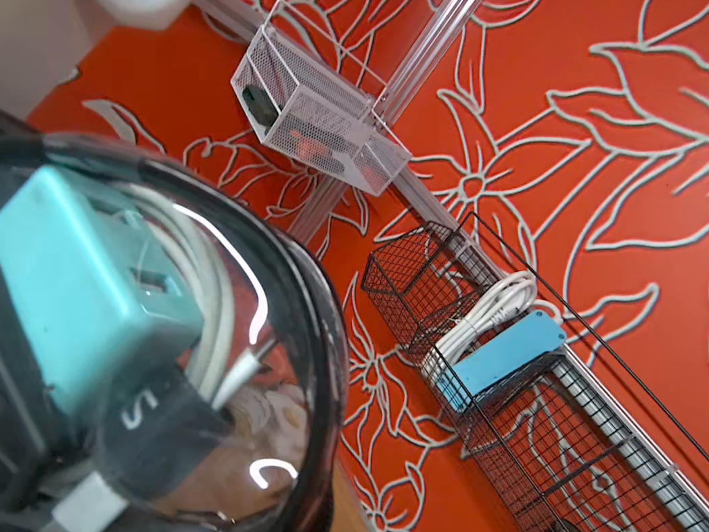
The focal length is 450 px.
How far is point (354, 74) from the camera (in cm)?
75.1
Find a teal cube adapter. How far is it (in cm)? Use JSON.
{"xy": [109, 315], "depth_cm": 8.0}
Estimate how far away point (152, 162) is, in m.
0.092
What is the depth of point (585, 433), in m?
0.573
